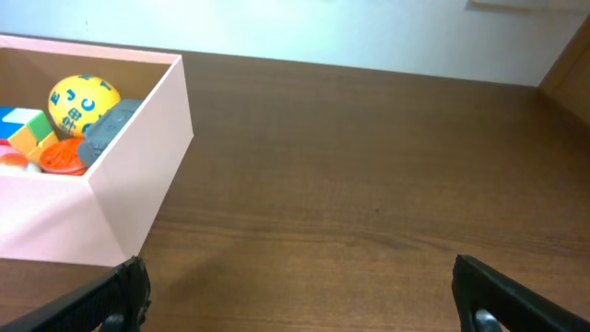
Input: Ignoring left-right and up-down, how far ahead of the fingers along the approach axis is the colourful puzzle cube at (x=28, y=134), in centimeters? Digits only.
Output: 19.8
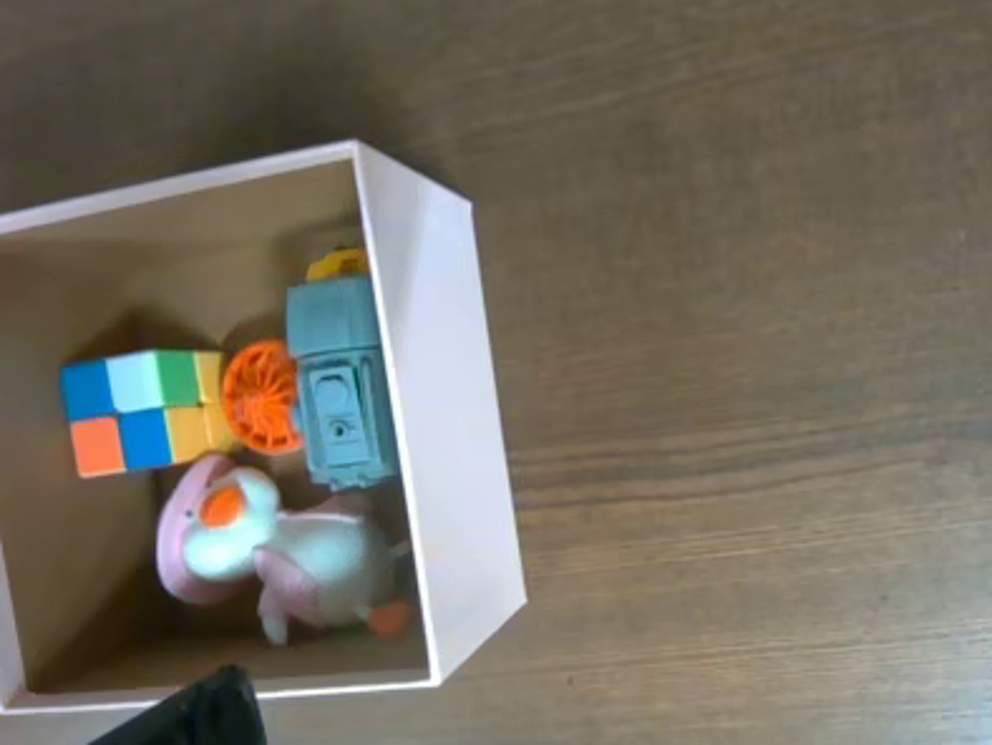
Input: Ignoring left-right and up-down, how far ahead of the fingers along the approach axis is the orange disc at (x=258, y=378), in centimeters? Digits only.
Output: 26.6
